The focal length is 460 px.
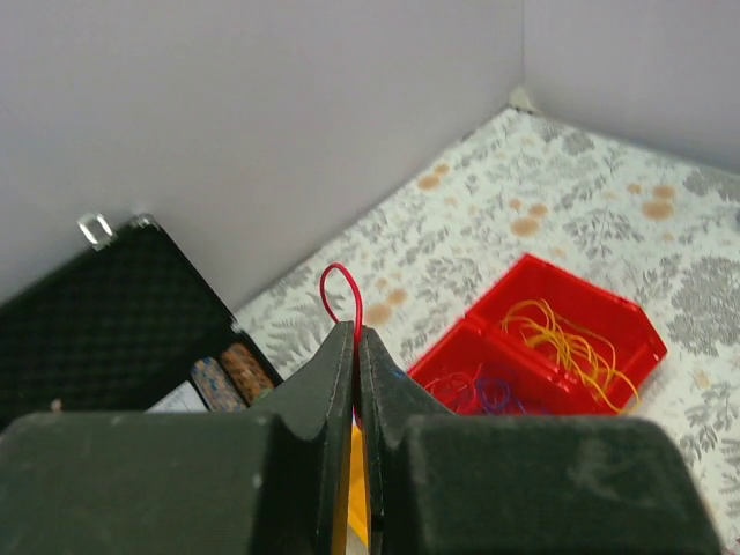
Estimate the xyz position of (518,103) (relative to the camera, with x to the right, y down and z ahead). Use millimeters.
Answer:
(323, -364, 922)

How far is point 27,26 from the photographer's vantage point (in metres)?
0.408

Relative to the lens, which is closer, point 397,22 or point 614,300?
point 614,300

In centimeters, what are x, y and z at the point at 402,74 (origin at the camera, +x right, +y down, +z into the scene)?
(6.6, -32.4, 70.6)

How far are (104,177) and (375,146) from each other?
0.405m

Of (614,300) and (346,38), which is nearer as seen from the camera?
(614,300)

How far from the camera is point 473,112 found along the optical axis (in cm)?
86.0

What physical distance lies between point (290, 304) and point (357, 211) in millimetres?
206

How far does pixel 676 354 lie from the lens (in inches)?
20.01

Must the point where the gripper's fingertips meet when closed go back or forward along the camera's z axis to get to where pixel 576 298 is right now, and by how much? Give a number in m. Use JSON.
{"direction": "forward", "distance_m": 0.376}

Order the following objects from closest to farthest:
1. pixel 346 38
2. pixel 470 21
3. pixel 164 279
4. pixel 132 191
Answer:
pixel 132 191 < pixel 164 279 < pixel 346 38 < pixel 470 21

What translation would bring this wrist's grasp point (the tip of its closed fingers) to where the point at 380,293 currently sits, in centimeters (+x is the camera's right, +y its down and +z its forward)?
(3.1, -0.1, 52.9)

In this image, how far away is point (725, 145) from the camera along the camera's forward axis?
26.30 inches

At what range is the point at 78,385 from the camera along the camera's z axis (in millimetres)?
575

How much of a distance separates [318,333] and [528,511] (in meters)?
0.638

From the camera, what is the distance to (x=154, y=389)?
625mm

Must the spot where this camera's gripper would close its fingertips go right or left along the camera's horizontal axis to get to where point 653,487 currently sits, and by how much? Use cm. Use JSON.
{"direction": "right", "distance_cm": 2.1}

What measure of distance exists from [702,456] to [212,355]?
58.2cm

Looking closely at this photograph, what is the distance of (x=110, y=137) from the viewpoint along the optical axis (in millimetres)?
493

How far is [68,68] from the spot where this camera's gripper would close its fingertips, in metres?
0.469

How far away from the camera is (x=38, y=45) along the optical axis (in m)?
0.419

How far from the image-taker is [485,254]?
2.207 ft

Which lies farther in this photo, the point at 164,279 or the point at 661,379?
the point at 164,279

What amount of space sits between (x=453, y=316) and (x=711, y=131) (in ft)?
1.594

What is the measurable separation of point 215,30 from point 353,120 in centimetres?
24.1

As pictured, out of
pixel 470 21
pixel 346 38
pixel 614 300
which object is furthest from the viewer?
pixel 470 21

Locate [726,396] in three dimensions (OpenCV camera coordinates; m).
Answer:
(0.382, 0.119, 0.468)
